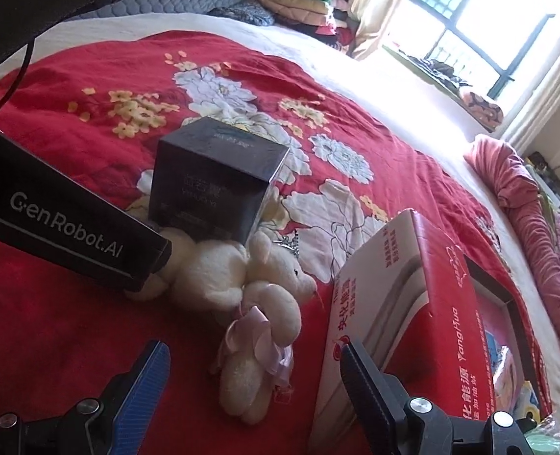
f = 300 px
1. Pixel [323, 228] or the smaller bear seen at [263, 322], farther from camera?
pixel [323, 228]
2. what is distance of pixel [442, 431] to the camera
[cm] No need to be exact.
6 cm
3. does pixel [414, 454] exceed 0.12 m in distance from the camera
no
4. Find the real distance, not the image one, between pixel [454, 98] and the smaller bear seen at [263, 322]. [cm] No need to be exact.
313 cm
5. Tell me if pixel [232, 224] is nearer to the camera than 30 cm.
yes
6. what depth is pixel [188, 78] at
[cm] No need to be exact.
41 cm
